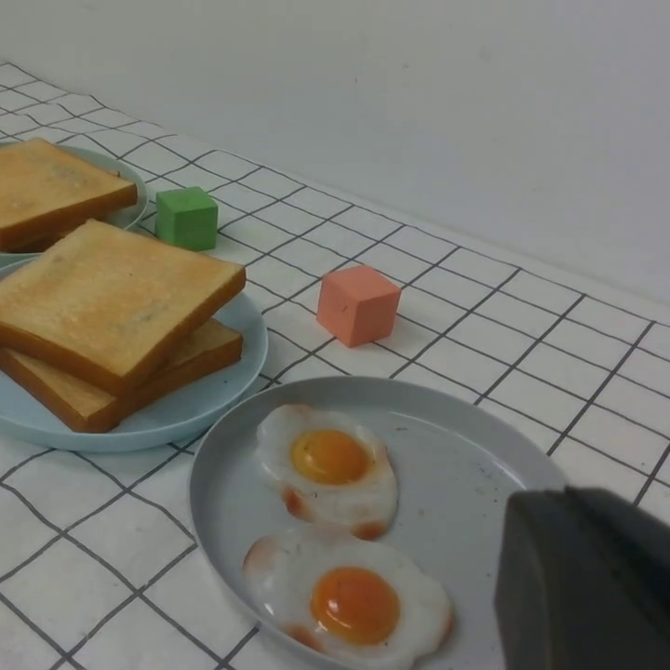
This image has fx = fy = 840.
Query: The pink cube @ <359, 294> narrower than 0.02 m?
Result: nope
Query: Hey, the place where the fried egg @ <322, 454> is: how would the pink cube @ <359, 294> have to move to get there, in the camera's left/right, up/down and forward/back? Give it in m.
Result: 0.032 m left / 0.086 m down / 0.086 m back
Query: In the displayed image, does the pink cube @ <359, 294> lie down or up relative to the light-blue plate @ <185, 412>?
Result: up
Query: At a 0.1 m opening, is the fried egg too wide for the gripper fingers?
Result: nope
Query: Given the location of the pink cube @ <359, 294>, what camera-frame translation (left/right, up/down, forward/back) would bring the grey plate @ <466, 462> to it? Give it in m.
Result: 0.045 m left / 0.092 m up / 0.069 m forward
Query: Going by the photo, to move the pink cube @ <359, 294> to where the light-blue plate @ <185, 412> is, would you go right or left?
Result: left
